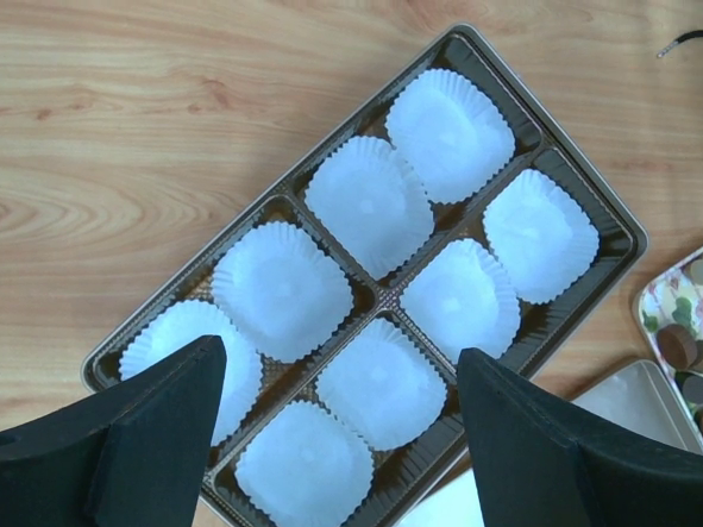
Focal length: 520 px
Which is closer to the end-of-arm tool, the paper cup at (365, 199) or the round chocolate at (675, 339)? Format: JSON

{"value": "paper cup"}

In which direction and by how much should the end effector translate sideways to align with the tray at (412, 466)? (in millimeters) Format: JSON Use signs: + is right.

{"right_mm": 46}

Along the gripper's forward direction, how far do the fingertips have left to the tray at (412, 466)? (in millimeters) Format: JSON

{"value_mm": 47}

